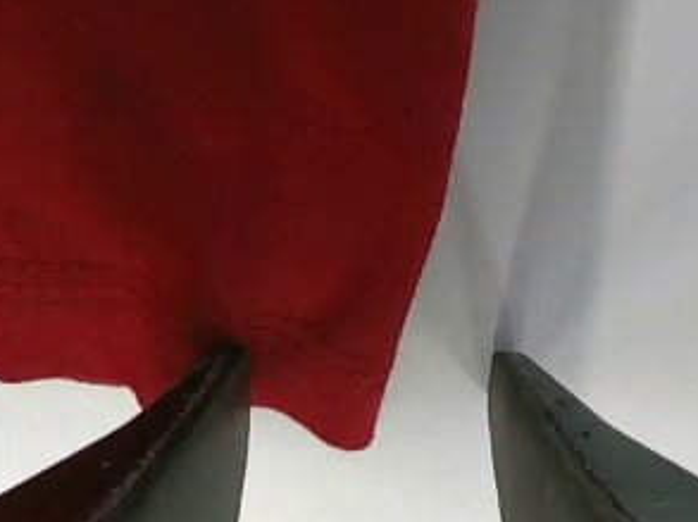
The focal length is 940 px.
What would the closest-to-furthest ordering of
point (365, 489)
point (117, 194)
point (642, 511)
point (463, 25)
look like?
point (642, 511), point (463, 25), point (117, 194), point (365, 489)

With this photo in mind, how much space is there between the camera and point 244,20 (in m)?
0.11

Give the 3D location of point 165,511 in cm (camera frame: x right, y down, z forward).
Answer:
(-1.8, 2.4, 9.4)

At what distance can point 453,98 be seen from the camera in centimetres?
11.5

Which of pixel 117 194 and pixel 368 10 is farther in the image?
pixel 117 194

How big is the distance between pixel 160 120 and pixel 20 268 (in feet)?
0.12

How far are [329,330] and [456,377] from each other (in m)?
0.02

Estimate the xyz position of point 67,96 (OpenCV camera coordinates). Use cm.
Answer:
(-3.6, -2.2, 12.3)

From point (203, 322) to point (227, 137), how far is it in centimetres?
3.3

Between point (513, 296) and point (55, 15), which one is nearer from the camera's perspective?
point (55, 15)

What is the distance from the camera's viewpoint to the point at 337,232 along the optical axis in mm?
130

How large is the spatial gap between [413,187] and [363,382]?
3.9cm

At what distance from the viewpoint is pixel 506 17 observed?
0.379 ft

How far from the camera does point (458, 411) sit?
0.16m

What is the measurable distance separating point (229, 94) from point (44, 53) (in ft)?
0.08

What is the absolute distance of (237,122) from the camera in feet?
0.41

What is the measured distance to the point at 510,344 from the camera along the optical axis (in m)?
0.15

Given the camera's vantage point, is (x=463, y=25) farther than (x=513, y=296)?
No

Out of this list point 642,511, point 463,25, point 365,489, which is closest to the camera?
point 642,511

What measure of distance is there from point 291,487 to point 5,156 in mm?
82

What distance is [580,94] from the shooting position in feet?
0.40

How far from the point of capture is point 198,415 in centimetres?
11.4

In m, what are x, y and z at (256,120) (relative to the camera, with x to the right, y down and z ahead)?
(-0.012, -0.019, 0.123)
